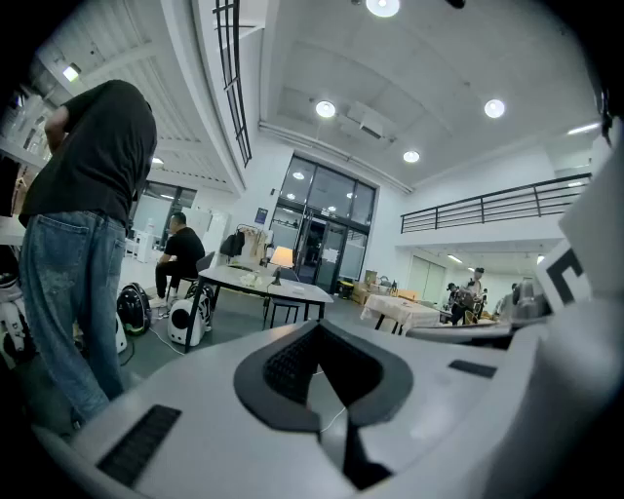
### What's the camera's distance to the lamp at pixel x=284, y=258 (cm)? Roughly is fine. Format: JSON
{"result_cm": 132}

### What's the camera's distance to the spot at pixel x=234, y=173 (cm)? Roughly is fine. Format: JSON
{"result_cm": 299}

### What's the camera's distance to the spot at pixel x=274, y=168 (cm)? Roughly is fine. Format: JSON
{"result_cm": 432}

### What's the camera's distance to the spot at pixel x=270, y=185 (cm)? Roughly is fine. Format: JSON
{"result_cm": 426}

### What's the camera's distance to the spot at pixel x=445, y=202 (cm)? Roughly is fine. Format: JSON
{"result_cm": 381}

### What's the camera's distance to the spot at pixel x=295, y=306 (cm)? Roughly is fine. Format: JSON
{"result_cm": 186}

